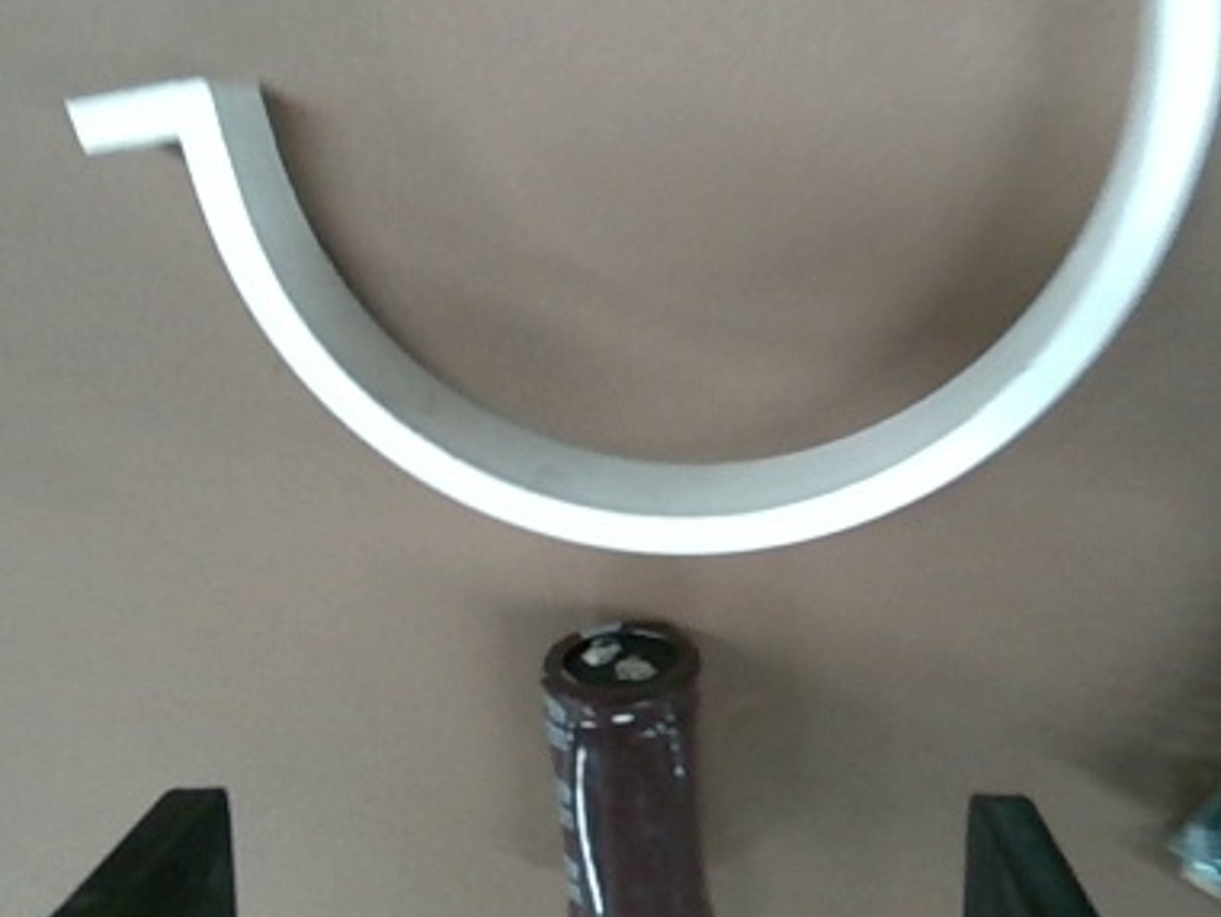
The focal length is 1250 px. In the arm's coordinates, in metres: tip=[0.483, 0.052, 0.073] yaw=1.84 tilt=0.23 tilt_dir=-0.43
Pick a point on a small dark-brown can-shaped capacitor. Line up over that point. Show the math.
Small dark-brown can-shaped capacitor: pixel (620, 681)
Going straight down, the gripper lands at: (684, 609)
Gap right in the image ≈ -0.010 m
Gap up in the image ≈ -0.009 m
Image right, in the arm's axes = (cos(yaw), sin(yaw)) = (cos(1.84), sin(1.84)) = (-0.266, 0.964)
Image up, in the arm's axes = (-sin(yaw), cos(yaw)) = (-0.964, -0.266)
Move = gap right × image right + gap up × image up = -0.010 × (-0.266, 0.964) + (-0.009) × (-0.964, -0.266) = (0.011, -0.007) m
Target = tip + move = (0.483, 0.052) + (0.011, -0.007) = (0.494, 0.045) m
Distance to move = √(0.011² + (-0.007)²) = 0.013 m
Lined up already (within 0.02 m)? 0.013 < 0.02, so yes
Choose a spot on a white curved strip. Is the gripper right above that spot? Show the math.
White curved strip: pixel (520, 476)
Going straight down, the gripper lands at: (684, 609)
Gap right in the image ≈ -0.024 m
Gap up in the image ≈ 0.035 m
Image right, in the arm's axes = (cos(yaw), sin(yaw)) = (cos(1.84), sin(1.84)) = (-0.266, 0.964)
Image up, in the arm's axes = (-sin(yaw), cos(yaw)) = (-0.964, -0.266)
Move = gap right × image right + gap up × image up = -0.024 × (-0.266, 0.964) + 0.035 × (-0.964, -0.266) = (-0.027, -0.032) m
Target = tip + move = (0.483, 0.052) + (-0.027, -0.032) = (0.456, 0.020) m
Distance to move = √((-0.027)² + (-0.032)²) = 0.042 m
Lined up (within 0.02 m)? 0.042 ≥ 0.02, so no
